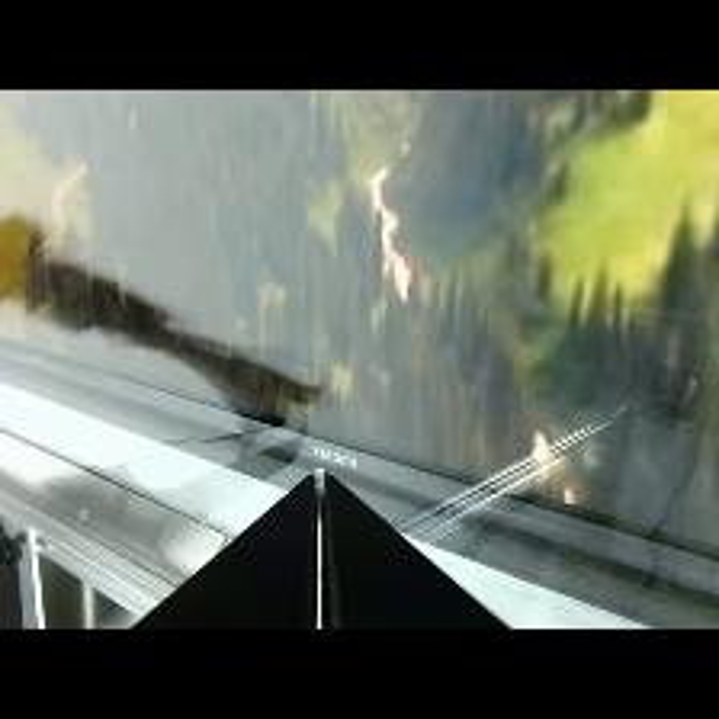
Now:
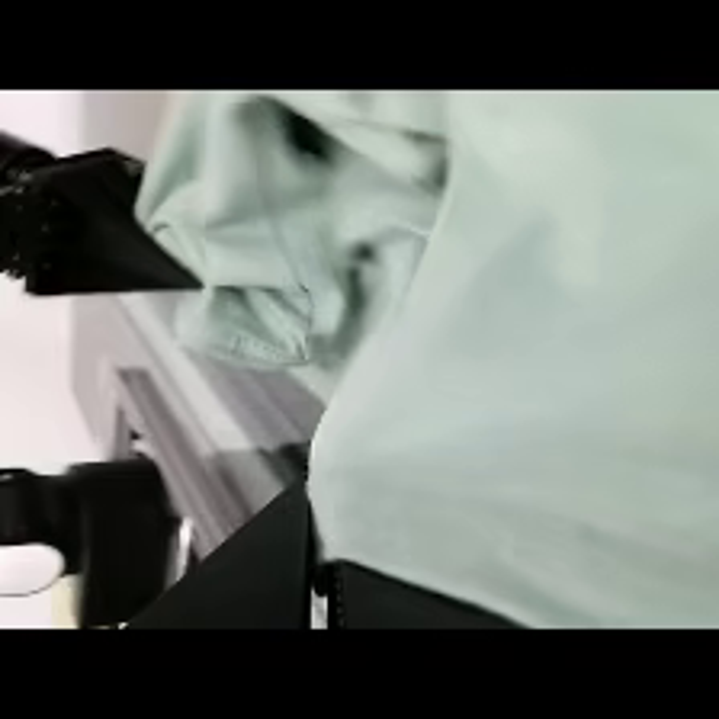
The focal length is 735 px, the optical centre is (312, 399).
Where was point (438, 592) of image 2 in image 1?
on the gripper
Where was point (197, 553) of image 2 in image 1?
[57, 561]
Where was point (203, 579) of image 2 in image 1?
on the gripper
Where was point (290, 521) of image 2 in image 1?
on the gripper
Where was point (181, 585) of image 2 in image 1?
on the gripper
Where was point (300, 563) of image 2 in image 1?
on the gripper
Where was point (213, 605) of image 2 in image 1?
on the gripper
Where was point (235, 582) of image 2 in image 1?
on the gripper
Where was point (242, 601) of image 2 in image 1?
on the gripper
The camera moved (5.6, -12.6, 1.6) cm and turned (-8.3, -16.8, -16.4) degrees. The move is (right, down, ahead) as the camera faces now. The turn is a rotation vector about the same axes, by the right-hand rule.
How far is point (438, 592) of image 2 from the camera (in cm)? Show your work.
Same point in image 1: it moves with the camera, so can't triangulate
Depth by eye ≈ 13.4 cm
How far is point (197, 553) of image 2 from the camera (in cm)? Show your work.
Same point in image 1: (57, 561)
Lens distortion: small
Corrected for the turn = (57, 561) rotated by (8.3, 16.8, 16.4) degrees = (264, 404)
Disparity in y = 404 - 553 = -149 px
Pixels from centre = 404 - 399 = 5 px
Depth = (focal length × move down - pixels from centre × move ahead) / disparity = (735 × (-12.6) - 5 × 1.6) / (-149) = (-9261 - 8) / (-149) = -9269 / (-149) = 62.2 cm
